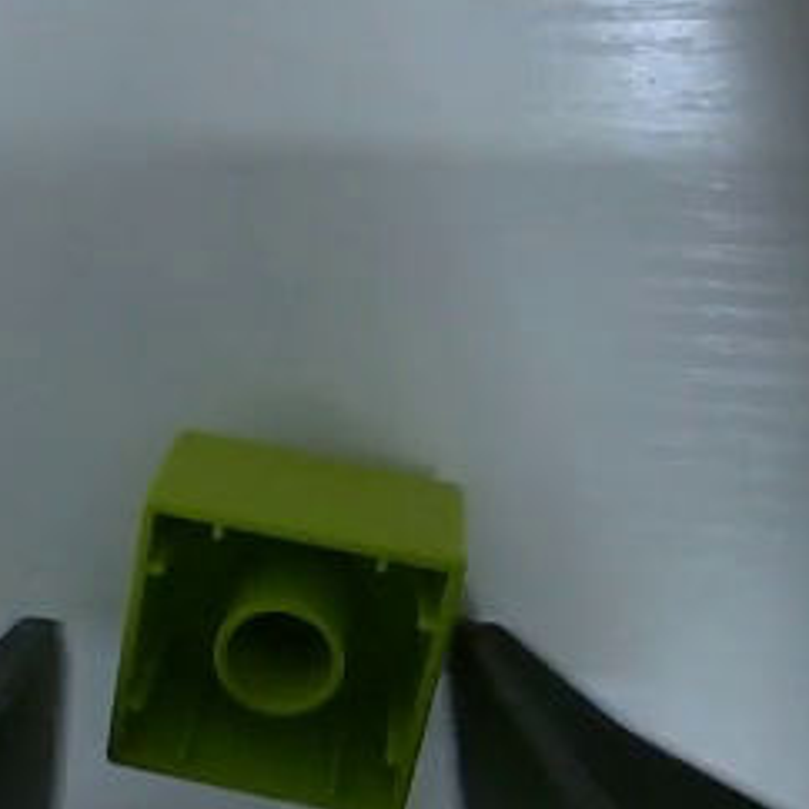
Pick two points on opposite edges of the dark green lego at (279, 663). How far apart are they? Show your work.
Actual size ~ 3.6 cm
Opposite edges: (254, 791), (320, 460)
Apparent size = sqrt((320 - 254)**2 + (791 - 460)**2) = 338 px
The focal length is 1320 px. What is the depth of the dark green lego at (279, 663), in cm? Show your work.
Distance = focal length * actual size / apparent size = 1320 * 3.6 / 338 = 14.1 cm
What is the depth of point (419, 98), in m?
0.130
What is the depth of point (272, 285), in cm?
13.9
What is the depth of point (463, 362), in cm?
14.0
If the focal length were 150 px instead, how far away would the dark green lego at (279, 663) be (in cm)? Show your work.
Distance = focal length * actual size / apparent size = 150 * 3.6 / 338 = 1.6 cm
